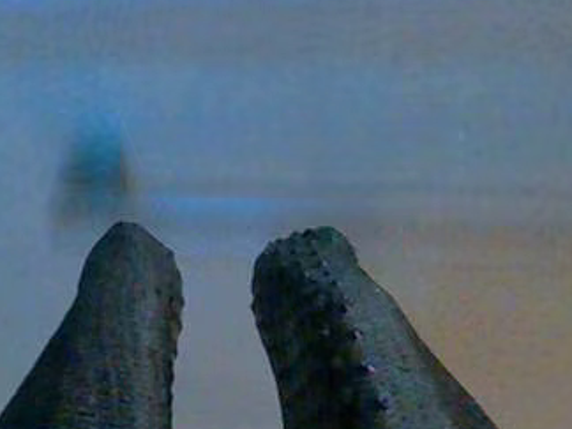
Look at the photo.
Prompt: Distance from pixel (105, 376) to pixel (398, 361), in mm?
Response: 29 mm

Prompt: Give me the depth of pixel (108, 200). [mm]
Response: 221 mm

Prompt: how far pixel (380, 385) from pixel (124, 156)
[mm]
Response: 158 mm

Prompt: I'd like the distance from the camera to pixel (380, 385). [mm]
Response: 69 mm

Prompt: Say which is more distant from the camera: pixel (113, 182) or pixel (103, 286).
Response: pixel (113, 182)

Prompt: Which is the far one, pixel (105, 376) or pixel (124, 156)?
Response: pixel (124, 156)

